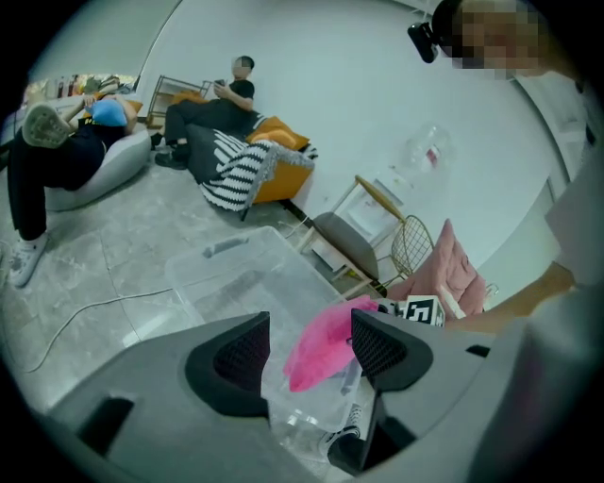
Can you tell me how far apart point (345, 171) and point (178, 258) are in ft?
3.95

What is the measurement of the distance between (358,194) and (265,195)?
2.037 feet

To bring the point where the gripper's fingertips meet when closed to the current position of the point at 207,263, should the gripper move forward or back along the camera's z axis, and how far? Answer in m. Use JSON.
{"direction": "forward", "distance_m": 0.277}

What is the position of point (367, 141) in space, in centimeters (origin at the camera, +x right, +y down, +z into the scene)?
(47.3, -78.1, 93.3)

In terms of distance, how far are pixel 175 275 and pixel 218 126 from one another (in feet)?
3.93

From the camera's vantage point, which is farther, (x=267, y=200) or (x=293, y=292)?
(x=267, y=200)

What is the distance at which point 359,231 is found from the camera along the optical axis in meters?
0.94

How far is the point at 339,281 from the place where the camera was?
1127 millimetres

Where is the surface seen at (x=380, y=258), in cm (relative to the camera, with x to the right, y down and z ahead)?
(67.9, 15.9, 122.5)

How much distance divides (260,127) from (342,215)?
109.3 centimetres

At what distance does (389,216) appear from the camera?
33.76 inches

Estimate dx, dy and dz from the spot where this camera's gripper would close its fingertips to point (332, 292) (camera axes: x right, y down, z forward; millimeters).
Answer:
(97, 155, 448)

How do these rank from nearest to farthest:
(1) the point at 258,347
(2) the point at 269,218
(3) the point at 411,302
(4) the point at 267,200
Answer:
(1) the point at 258,347 < (3) the point at 411,302 < (4) the point at 267,200 < (2) the point at 269,218

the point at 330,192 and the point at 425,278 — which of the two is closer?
the point at 425,278

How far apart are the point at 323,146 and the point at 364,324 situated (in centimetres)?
133.8

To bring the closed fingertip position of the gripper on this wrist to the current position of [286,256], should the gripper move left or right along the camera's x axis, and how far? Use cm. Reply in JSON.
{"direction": "left", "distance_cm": 9.5}

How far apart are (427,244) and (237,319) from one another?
1.26 meters

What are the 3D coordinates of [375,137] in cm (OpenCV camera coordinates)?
(52.5, -80.8, 89.5)

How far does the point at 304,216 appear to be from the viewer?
1395 millimetres

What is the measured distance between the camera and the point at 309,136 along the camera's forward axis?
1.10 metres

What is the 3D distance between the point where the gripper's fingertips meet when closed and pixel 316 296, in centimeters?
51.9

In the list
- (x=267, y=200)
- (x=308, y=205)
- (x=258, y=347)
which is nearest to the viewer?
(x=258, y=347)

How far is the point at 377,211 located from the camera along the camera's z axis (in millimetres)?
891

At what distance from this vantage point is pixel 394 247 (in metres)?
0.96

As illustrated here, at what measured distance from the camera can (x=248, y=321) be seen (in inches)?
2.80

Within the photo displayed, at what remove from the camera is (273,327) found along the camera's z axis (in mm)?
586
